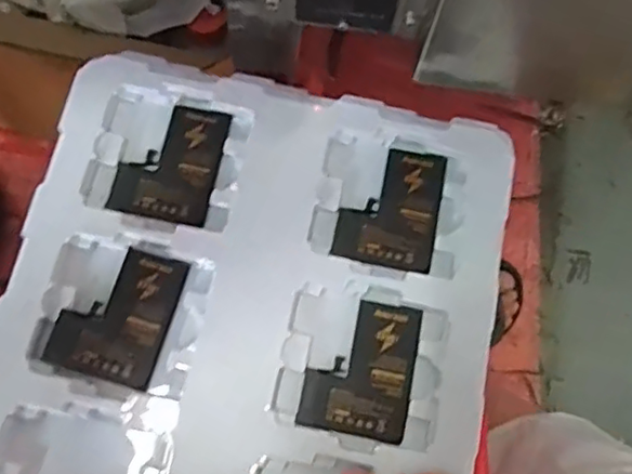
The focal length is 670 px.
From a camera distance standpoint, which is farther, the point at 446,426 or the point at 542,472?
the point at 542,472

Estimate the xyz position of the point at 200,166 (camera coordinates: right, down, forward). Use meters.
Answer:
(-0.071, -0.044, 0.409)

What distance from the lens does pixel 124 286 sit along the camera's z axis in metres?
0.385

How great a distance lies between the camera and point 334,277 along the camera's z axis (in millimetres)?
392

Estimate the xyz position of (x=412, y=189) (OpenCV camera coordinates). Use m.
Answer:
(0.060, -0.029, 0.411)

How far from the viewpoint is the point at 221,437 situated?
36.6 cm

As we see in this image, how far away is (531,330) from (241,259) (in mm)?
678

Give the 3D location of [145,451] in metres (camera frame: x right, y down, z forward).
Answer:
(-0.093, 0.117, 0.363)

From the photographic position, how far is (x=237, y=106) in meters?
0.418

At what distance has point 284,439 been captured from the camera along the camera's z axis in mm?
367

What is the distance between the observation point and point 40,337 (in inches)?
14.68

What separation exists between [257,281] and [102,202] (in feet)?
0.349

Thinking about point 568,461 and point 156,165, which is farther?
point 568,461

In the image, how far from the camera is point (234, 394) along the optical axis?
372 millimetres

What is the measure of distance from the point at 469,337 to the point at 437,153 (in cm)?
11.6

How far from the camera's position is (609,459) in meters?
0.471

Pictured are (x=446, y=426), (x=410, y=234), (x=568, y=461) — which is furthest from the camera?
(x=568, y=461)

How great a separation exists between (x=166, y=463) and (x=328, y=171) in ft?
0.628

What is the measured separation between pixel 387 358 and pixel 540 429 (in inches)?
7.82

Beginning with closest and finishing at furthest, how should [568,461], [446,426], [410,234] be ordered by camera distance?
1. [446,426]
2. [410,234]
3. [568,461]

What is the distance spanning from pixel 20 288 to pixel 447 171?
262 millimetres

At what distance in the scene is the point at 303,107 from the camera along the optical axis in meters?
0.416
